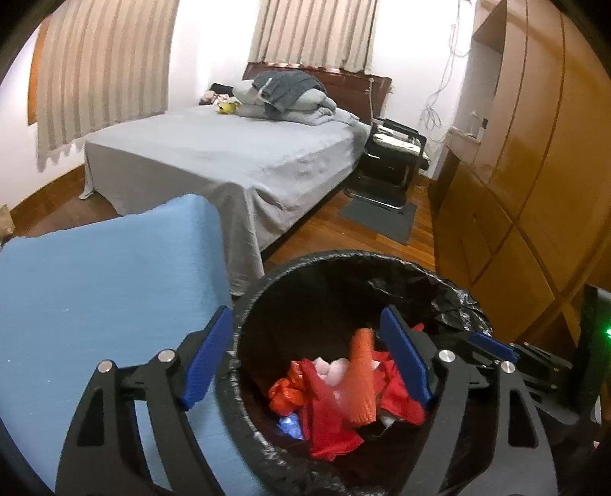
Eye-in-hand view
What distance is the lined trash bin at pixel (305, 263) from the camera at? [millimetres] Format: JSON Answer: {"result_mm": 299}
